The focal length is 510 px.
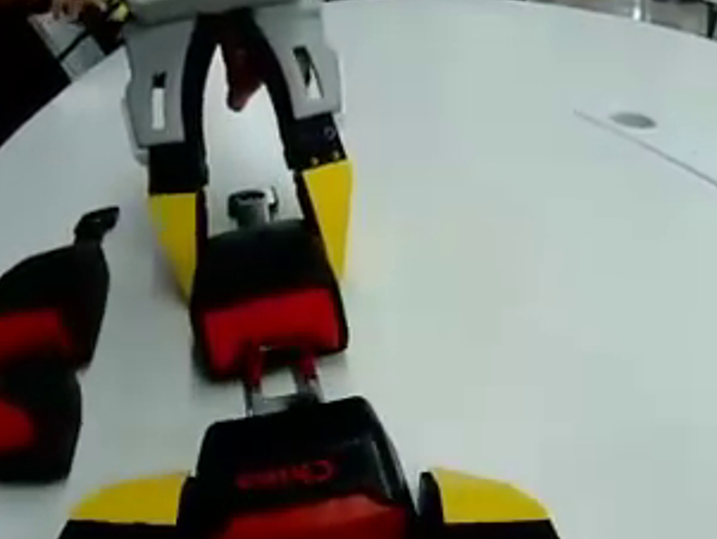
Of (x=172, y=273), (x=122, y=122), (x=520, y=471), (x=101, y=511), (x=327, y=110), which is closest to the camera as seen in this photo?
(x=101, y=511)

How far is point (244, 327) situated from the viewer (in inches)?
6.29

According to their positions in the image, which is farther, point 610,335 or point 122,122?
point 122,122

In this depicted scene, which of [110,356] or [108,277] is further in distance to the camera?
[108,277]

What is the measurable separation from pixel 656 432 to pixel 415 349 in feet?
0.292

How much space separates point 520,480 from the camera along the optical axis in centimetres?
12.7

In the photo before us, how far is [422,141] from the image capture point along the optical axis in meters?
0.347

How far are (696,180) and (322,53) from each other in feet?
0.809

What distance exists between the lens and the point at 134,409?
159mm

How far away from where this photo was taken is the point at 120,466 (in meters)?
0.138

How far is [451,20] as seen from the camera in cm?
84.4

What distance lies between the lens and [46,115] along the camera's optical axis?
0.656 metres

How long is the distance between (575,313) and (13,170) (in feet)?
1.730

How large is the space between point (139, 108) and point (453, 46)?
1.815 feet

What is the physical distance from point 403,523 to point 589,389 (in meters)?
0.084

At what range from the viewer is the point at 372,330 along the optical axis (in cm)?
18.7

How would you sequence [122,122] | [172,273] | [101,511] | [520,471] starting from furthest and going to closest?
1. [122,122]
2. [172,273]
3. [520,471]
4. [101,511]

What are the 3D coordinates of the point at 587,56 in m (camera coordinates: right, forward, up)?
(0.297, 0.551, 0.262)

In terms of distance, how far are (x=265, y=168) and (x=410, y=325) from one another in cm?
19.2

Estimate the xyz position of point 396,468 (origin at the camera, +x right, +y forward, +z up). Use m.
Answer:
(0.010, 0.111, -0.046)

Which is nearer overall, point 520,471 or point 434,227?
point 520,471

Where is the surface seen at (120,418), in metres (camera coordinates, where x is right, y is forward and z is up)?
(-0.081, 0.155, -0.052)

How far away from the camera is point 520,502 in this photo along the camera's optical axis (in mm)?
91
